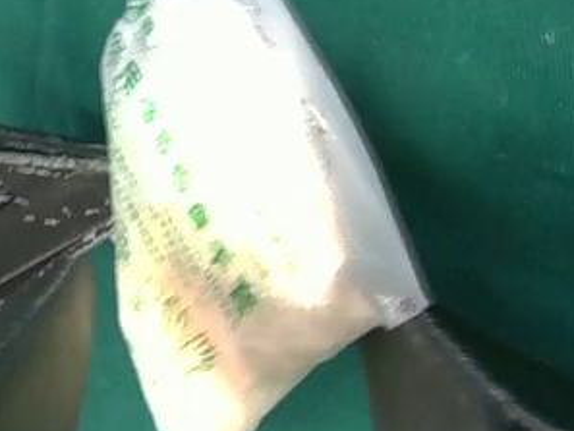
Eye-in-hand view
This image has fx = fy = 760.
What's the distance from my viewpoint to the spot at (105, 24)? Report lengths in millimetres.
195 mm.
Depth of the spot at (87, 314) from the viewer? Report lengths in millimetres.
143 mm.
the depth at the spot at (406, 82)? Report lengths in millimetres.
139 mm.
Estimate the camera's range to the spot at (310, 80). Report lengths in millimetres.
121 mm.
what is distance of the spot at (62, 8) to the camera
Report lengths in millimetres.
207 mm.
